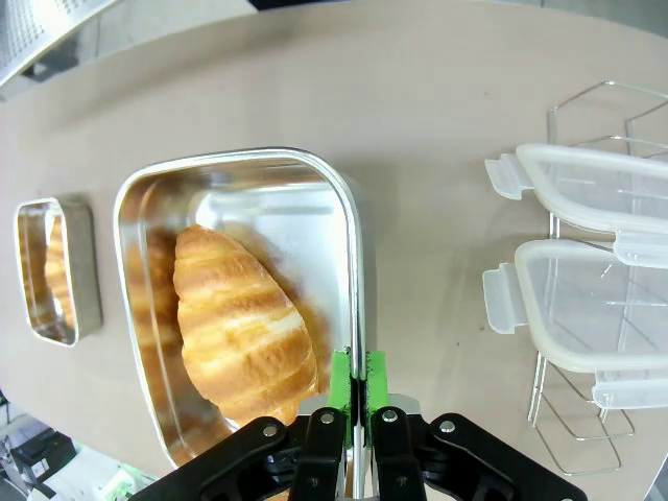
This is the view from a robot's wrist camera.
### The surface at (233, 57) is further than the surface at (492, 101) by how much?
~4.6 cm

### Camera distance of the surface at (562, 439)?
~32.0 cm

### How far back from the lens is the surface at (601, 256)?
~28.6 cm

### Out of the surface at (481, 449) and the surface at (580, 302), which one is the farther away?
The surface at (580, 302)

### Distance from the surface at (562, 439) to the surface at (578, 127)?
~31.2 cm

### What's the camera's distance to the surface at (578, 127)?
~27.3 cm

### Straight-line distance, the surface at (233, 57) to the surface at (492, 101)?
~25.2 cm

